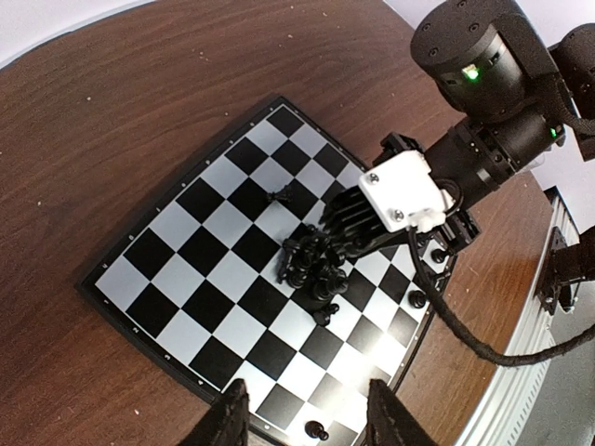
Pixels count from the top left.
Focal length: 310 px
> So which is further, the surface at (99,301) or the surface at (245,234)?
The surface at (245,234).
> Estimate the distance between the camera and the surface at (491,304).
0.374 m.
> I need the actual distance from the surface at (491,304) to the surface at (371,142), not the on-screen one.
0.273 m.
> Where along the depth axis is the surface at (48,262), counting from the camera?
0.203 m.
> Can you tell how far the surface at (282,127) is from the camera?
0.310 m.
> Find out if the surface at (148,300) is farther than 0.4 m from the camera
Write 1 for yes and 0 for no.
0
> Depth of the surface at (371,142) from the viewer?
0.372 m.
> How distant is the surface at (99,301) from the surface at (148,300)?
0.040 m.
